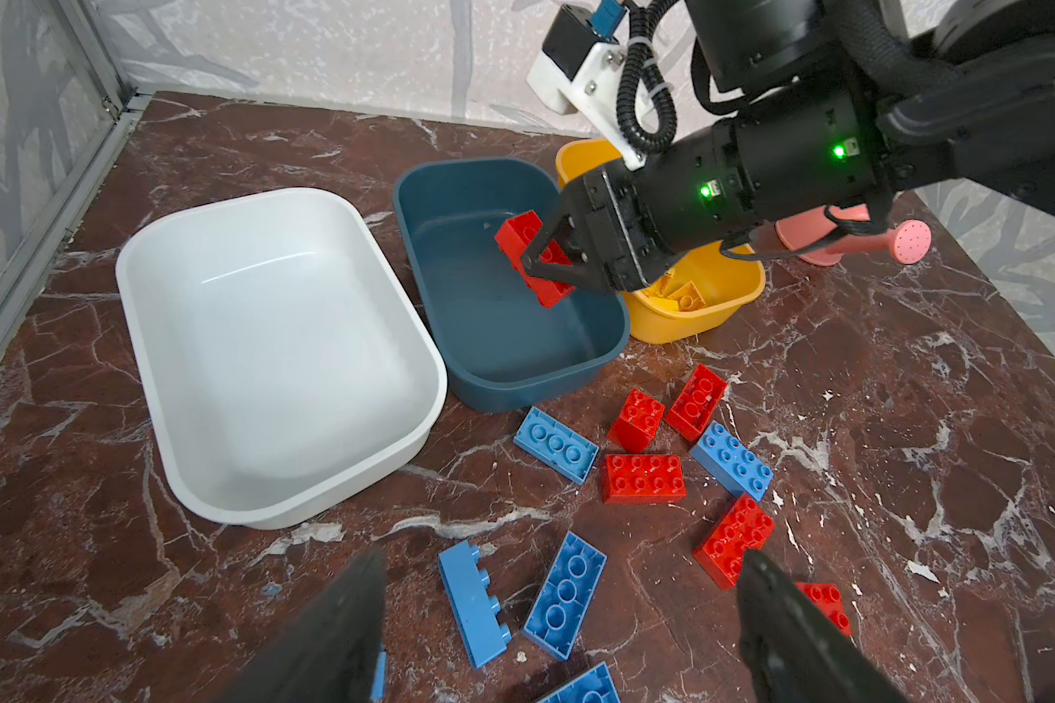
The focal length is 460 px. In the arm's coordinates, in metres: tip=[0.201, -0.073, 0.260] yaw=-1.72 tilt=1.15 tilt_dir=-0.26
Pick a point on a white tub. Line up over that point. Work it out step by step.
White tub: at (295, 382)
Where the gripper would land: (461, 670)
Error right in the image ≈ -0.150 m
Error up in the image ≈ 0.173 m
Image right, in the arm's axes = (cos(yaw), sin(yaw)) = (cos(-1.72), sin(-1.72)) = (-0.149, -0.989)
Image up, in the arm's axes = (-sin(yaw), cos(yaw)) = (0.989, -0.149)
Move = error right × image right + error up × image up = -0.150 × (-0.149, -0.989) + 0.173 × (0.989, -0.149) = (0.193, 0.123) m
Goal = tip + move = (0.201, -0.073) + (0.193, 0.123) = (0.394, 0.050) m
Distance to move = √(0.193² + 0.123²) = 0.229 m
Already lined up (within 0.02 m)? 0.229 ≥ 0.02, so no
